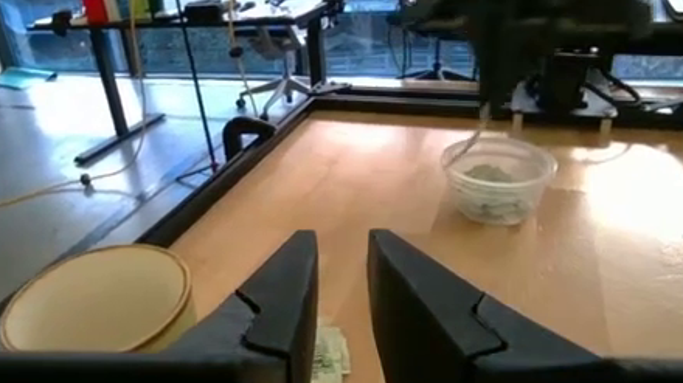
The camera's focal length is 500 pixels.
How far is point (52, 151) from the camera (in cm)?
325.0
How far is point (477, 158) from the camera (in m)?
0.534
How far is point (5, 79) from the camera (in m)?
4.688
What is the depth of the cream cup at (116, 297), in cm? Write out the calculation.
Real size: about 9.6 cm
Opposite edges: (13, 297), (191, 297)
Apparent size = 191 - 13 = 178 px
Distance from the camera = focal length * real size / apparent size = 500 * 9.6 / 178 = 27.0 cm
